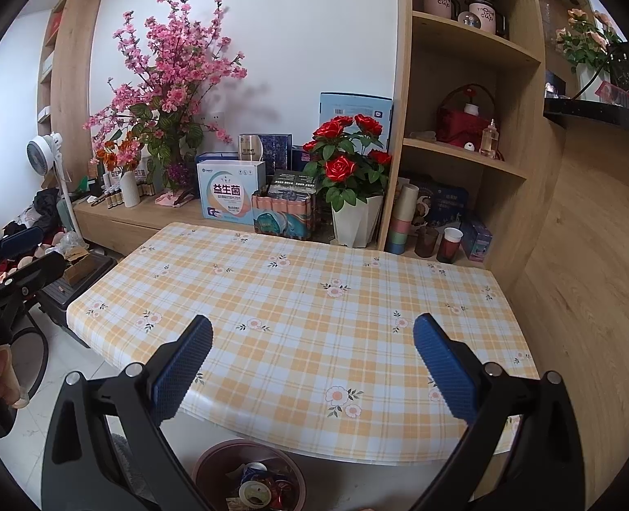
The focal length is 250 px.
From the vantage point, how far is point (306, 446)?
308 millimetres

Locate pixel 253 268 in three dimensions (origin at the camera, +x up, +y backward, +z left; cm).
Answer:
(-3.5, -67.3, 16.5)

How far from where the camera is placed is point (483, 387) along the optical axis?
0.202ft

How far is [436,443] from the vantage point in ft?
0.954

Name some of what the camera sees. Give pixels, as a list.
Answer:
- bin (250, 476)

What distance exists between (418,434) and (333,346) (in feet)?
0.794

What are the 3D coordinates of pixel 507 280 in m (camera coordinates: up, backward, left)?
(-0.094, -0.693, -0.678)

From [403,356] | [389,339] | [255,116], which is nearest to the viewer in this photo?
[403,356]

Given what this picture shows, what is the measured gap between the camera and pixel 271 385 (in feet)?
1.285

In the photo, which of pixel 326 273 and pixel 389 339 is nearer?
pixel 389 339

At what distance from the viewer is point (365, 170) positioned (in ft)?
2.245

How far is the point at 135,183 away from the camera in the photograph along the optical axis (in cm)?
108.6

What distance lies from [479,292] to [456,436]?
1.493 ft

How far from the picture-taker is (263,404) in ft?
1.177

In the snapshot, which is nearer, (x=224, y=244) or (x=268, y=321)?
(x=268, y=321)

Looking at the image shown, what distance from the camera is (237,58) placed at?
727mm

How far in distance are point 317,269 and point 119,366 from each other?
1.833 feet

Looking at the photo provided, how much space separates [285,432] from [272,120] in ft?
3.622
